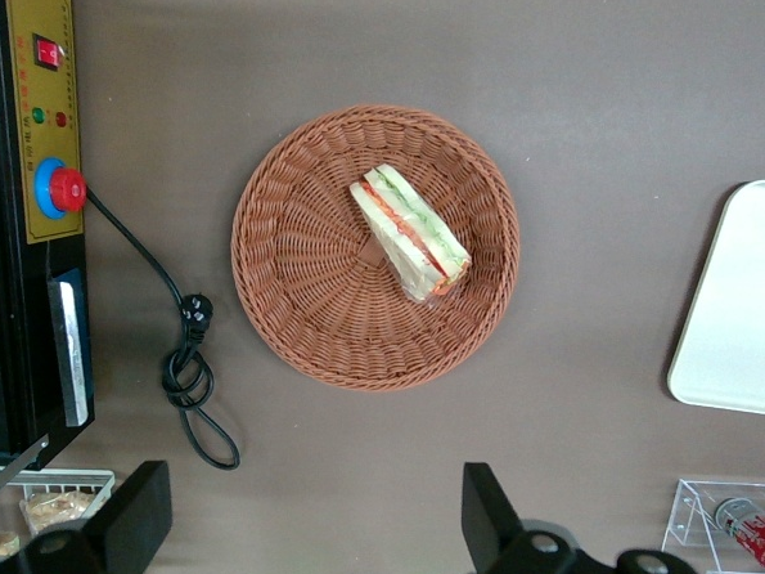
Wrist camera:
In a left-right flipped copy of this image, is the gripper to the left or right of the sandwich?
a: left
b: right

b: right

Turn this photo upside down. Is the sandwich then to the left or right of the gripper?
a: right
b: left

b: left

